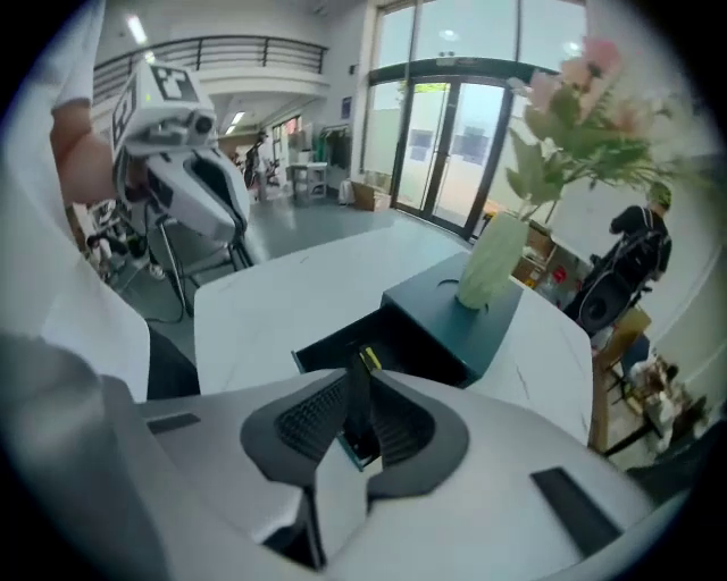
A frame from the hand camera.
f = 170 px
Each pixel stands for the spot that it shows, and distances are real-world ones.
the spot at [431, 193]–the spot at [307, 330] distance - 3.10 meters.
the spot at [243, 309] distance from lens - 0.27 meters.
the spot at [370, 143] vs the spot at [295, 229] nearer - The spot at [295, 229].
straight-line distance the spot at [370, 143] to the spot at [243, 309] - 3.96 meters.
point-to-point distance the spot at [253, 250]–the spot at [295, 229] - 0.68 meters.
d_depth(the spot at [431, 193], the spot at [253, 250]) - 0.69 meters.
the spot at [307, 330] z distance from camera - 0.25 meters.
